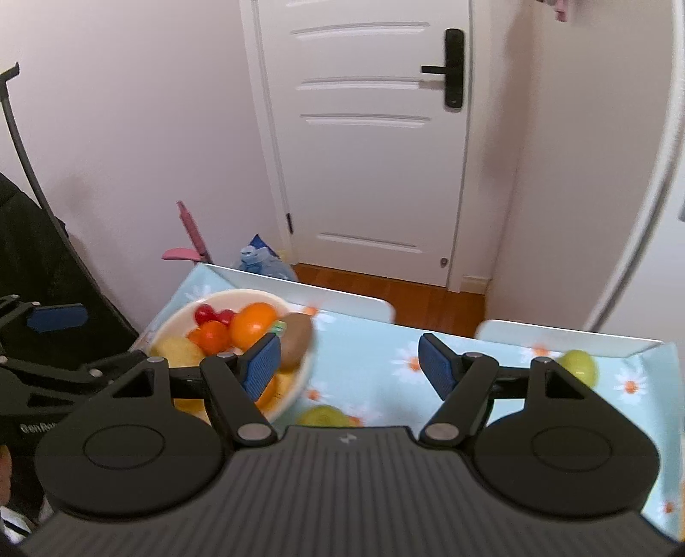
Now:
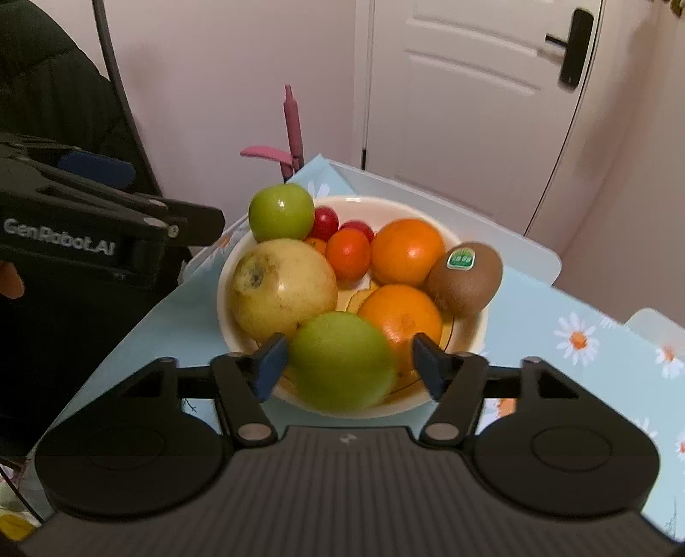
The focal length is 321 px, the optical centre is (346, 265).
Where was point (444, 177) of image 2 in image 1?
[364, 223]
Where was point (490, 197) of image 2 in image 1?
[410, 231]
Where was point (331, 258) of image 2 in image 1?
[201, 343]
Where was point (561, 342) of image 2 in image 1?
[397, 369]
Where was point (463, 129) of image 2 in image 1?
[369, 175]
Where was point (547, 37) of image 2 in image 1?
[423, 68]
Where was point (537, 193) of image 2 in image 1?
[451, 215]
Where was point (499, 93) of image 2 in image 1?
[392, 134]
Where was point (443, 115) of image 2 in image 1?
[348, 167]
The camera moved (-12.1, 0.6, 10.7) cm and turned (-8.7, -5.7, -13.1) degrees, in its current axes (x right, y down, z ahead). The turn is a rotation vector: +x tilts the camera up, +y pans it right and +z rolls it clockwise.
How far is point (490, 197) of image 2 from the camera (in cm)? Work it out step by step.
Match in image 1: (410, 231)
Lens distortion: too large to triangulate
Depth ≈ 115.2 cm
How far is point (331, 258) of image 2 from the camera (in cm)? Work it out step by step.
Match in image 1: (201, 343)
Lens distortion: too large to triangulate
Depth ≈ 22.7 cm
